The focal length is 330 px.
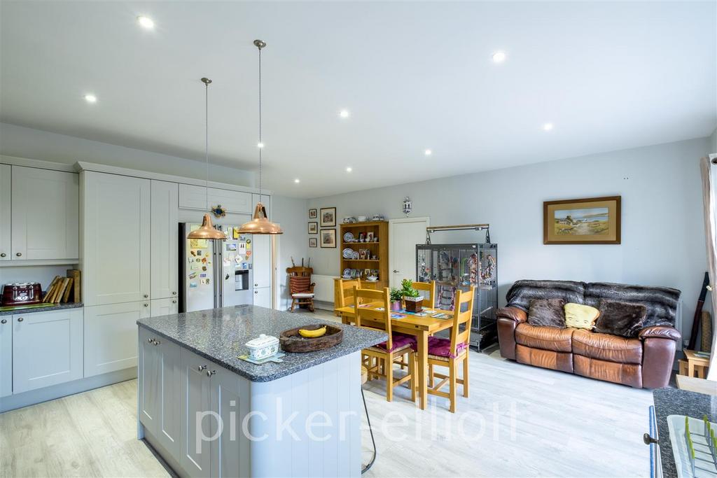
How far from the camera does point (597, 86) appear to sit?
8.23ft

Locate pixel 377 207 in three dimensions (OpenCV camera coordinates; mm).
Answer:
(387, -634, 6738)

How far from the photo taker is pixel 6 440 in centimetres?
254

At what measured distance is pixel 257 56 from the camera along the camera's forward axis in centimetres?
212

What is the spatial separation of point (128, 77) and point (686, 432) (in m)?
3.43

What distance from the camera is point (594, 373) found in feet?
11.7

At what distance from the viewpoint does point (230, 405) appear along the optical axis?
167 cm

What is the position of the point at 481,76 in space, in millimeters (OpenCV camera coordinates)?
(866, -1145, 2361)

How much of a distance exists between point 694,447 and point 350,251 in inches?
243

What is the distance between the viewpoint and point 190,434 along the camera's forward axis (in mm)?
1975

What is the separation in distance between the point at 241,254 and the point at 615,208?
4820mm

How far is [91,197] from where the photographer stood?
133 inches

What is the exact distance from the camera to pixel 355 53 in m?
2.08

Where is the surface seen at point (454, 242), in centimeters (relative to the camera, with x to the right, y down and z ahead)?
(162, 6, 563)

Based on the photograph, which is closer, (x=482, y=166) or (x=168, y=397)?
(x=168, y=397)

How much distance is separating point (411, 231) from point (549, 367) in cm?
311

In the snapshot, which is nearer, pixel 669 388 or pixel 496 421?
pixel 669 388

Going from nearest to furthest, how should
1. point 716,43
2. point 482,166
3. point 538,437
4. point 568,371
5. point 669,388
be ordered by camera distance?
point 669,388 < point 716,43 < point 538,437 < point 568,371 < point 482,166

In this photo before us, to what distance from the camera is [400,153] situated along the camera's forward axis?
4.31 metres

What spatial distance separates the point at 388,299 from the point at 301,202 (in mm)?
5526

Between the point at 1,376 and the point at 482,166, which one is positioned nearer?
the point at 1,376

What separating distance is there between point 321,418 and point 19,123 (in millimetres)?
3940

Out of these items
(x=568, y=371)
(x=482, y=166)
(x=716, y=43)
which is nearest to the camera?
(x=716, y=43)
